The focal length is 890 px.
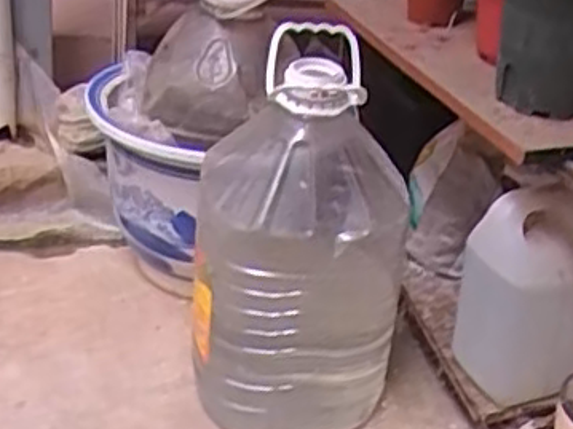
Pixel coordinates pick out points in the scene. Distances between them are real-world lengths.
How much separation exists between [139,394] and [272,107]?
47.4 cm

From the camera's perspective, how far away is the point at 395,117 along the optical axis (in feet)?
4.522

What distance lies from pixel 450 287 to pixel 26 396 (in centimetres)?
61.9

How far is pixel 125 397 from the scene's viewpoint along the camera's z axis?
1.241 metres

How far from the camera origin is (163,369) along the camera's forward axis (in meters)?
1.295

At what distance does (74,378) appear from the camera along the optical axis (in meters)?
1.277

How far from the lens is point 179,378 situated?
1276mm

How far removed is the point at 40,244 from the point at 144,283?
0.647 feet

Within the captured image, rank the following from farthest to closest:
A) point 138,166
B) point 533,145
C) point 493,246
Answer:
point 138,166, point 493,246, point 533,145

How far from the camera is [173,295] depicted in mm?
1469

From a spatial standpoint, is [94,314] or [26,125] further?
[26,125]

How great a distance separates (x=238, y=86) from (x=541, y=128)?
1.583ft

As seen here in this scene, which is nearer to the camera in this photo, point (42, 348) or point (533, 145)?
point (533, 145)

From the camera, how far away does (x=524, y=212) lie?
1.014 meters

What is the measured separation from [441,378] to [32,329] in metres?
0.604

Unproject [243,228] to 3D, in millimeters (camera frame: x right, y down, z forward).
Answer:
(-49, 17, 1028)

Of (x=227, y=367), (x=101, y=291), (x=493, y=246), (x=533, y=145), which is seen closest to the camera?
(x=533, y=145)

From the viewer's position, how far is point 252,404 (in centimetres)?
116.6

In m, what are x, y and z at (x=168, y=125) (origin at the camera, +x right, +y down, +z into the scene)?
(-0.169, -0.128, 1.294)

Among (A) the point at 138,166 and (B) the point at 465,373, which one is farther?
(A) the point at 138,166

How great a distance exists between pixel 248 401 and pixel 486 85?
1.652ft

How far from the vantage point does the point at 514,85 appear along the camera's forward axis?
1001mm

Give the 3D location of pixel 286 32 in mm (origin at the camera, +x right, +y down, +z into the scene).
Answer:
(0, -215, 1058)
